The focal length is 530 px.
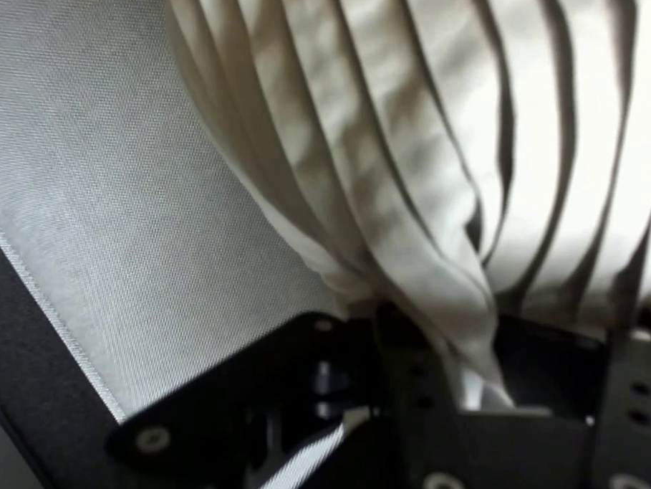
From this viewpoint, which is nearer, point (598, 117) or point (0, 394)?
point (598, 117)

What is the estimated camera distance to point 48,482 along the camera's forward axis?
0.937m

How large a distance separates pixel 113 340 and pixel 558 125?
0.266m

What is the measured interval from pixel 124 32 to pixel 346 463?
236 millimetres

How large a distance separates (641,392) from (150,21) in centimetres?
24.4

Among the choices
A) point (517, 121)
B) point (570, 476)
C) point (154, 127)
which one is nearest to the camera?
point (570, 476)

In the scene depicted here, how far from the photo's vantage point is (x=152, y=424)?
8.7 cm

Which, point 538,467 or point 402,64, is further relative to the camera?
point 402,64

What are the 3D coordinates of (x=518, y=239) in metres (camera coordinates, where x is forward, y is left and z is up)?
(0.125, -0.045, 0.001)

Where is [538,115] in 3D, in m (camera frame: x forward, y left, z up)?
(0.116, -0.046, 0.028)

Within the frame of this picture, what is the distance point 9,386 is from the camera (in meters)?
0.914

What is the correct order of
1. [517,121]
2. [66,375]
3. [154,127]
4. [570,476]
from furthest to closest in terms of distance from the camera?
[66,375] → [154,127] → [517,121] → [570,476]

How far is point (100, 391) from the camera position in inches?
12.47

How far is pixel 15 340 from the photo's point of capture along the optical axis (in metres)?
0.884

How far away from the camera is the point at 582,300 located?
0.131 m

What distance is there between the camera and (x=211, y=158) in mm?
264

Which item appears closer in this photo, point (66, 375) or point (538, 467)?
point (538, 467)

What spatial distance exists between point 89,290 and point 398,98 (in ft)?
0.778

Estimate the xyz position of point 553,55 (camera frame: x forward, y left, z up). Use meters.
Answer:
(0.115, -0.049, 0.040)

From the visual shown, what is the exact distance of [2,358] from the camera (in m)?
0.898

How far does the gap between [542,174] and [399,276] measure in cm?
3.9

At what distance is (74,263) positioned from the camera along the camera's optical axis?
0.943ft

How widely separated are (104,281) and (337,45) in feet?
0.726
